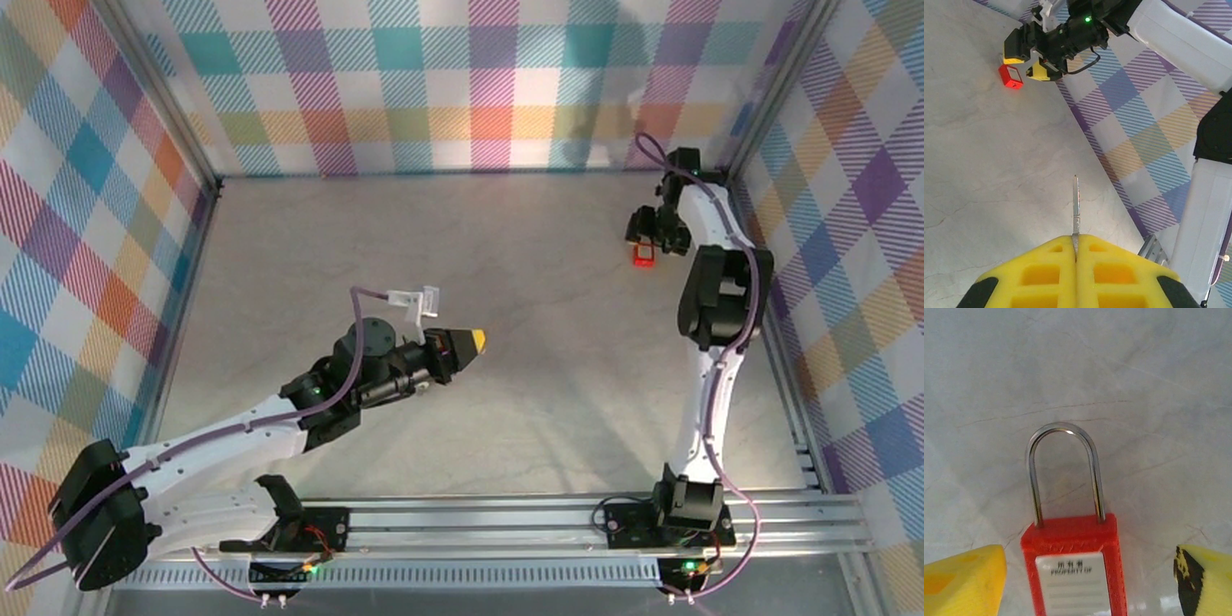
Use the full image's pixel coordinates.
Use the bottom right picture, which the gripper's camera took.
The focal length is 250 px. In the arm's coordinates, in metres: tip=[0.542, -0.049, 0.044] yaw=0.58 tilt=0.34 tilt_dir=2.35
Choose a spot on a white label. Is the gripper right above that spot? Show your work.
White label: at (1074, 581)
Spot straight below the gripper: (1090, 552)
Gap right in the image ≈ -0.007 m
Gap up in the image ≈ -0.012 m
Image right, in the arm's axes = (cos(yaw), sin(yaw)) = (cos(0.58), sin(0.58)) = (0.836, 0.548)
Image up, in the arm's axes = (-sin(yaw), cos(yaw)) = (-0.548, 0.836)
Move = gap right × image right + gap up × image up = -0.007 × (0.836, 0.548) + (-0.012) × (-0.548, 0.836) = (0.001, -0.014) m
Target = tip + move = (0.542, -0.049) + (0.001, -0.014) = (0.543, -0.063) m
Distance to move = √(0.001² + (-0.014)²) = 0.014 m
Lined up (within 0.02 m)? 0.014 < 0.02, so yes
